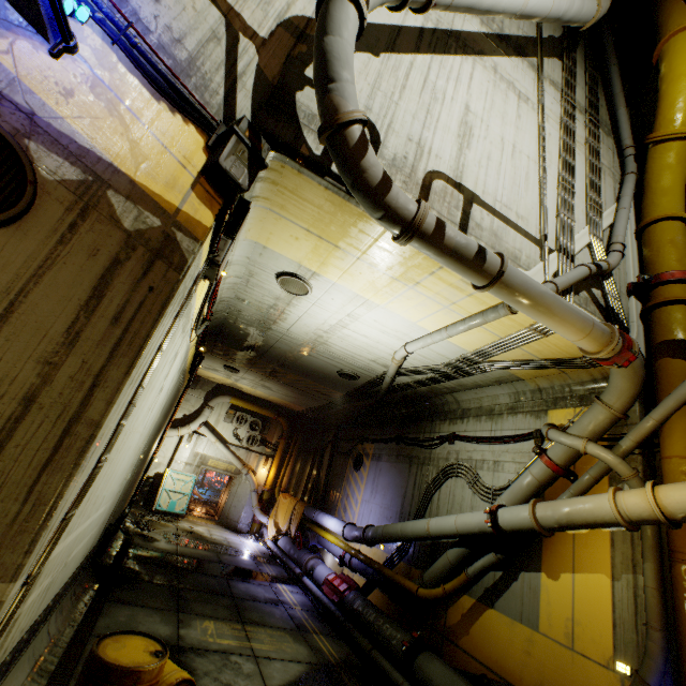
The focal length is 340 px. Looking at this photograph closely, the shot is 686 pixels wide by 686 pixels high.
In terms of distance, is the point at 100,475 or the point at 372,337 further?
the point at 372,337

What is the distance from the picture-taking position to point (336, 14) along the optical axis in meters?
4.02

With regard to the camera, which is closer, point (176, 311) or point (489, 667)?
point (176, 311)

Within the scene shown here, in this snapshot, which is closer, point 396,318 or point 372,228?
point 372,228

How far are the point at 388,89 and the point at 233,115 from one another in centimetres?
305

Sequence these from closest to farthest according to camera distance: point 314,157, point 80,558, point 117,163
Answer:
point 117,163 < point 314,157 < point 80,558

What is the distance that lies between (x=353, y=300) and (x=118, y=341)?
512 centimetres

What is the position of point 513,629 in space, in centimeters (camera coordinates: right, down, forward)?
(351, 589, 704)

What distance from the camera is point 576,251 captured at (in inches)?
269

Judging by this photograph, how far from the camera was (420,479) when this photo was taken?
37.5ft

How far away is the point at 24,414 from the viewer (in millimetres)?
2605

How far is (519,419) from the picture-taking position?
8.98 m

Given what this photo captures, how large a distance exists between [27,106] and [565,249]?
778cm

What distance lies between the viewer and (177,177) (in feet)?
11.8

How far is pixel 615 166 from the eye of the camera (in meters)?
8.95

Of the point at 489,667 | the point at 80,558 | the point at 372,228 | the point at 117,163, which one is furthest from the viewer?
the point at 489,667

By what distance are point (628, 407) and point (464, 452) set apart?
465 centimetres

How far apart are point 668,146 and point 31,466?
39.9 ft

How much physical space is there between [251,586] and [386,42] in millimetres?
14149

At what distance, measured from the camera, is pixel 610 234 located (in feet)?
25.8

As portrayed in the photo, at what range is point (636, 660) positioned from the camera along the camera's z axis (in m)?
5.32

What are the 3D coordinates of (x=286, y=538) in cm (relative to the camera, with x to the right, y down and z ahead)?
(-269, 935, 1639)

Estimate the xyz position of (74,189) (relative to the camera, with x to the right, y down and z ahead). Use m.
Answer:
(-2.23, -1.28, 2.84)
